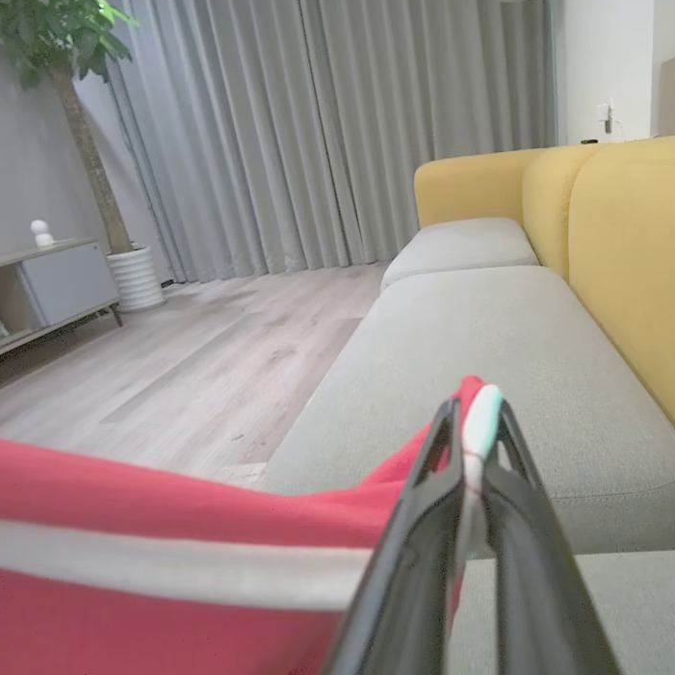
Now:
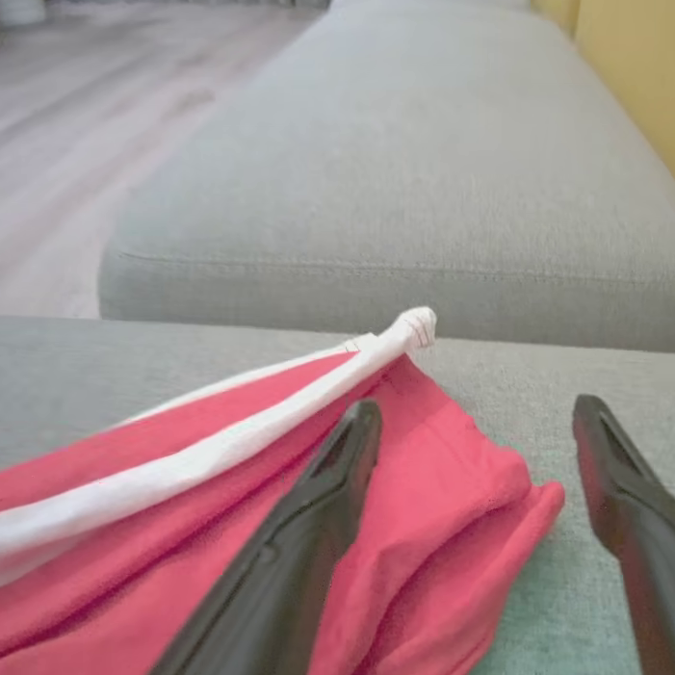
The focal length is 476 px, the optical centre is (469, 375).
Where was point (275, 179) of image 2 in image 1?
[366, 451]
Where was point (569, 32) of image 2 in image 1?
[566, 280]
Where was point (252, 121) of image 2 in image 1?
[345, 405]
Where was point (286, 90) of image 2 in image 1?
[364, 376]
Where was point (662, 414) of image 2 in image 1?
[633, 605]
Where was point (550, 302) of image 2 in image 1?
[565, 517]
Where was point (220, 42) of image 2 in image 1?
[296, 304]
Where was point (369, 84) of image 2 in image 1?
[420, 362]
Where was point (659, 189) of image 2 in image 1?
[636, 414]
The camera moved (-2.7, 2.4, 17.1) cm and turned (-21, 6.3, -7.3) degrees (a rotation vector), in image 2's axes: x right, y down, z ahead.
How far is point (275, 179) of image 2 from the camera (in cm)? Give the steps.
Same point in image 1: (366, 451)
Lens distortion: small
Corrected for the turn = (366, 451) rotated by (21, -6.3, 7.3) degrees = (309, 256)
Shift in y = 256 − 179 = 77 px
Pixels from centre = 256 − 375 = -119 px
Depth = (focal length × move down − pixels from centre × move ahead) / shift = (476 × 2.4 − (-119) × 17.1) / 77 = (1142.4 − (-2034.9)) / 77 = 3177.3 / 77 = 41.3 cm
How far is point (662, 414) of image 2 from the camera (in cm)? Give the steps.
Same point in image 1: (633, 605)
Lens distortion: small
Corrected for the turn = (633, 605) rotated by (21, -6.3, 7.3) degrees = (547, 425)
Shift in x = 547 − 662 = -115 px
Pixels from centre = 547 − 469 = 78 px
Depth = (focal length × move right − pixels from centre × move ahead) / shift = (476 × (-2.7) − 78 × 17.1) / (-115) = (-1285.2 − 1333.8) / (-115) = -2619 / (-115) = 22.8 cm
